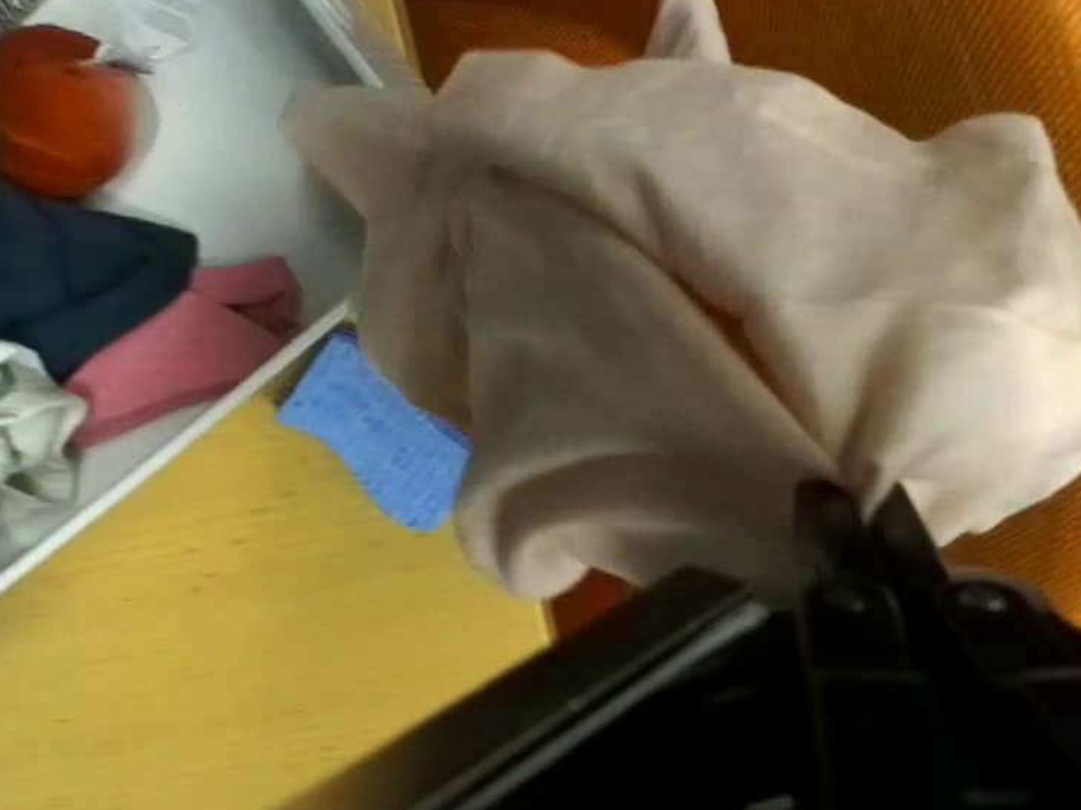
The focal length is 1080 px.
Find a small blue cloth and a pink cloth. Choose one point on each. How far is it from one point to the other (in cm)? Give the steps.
Small blue cloth: at (380, 428), depth ≈ 58.5 cm
Pink cloth: at (187, 349), depth ≈ 54.6 cm
Offset in the image plane ≈ 9.5 cm
Depth offset = 58.5 − 54.6 = 3.9 cm
Total distance = √(offset in the image plane² + depth offset²) = √(9.5² + 3.9²) = 10.3 cm
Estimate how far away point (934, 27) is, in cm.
55.0
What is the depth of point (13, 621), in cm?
63.8
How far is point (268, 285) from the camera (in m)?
0.56
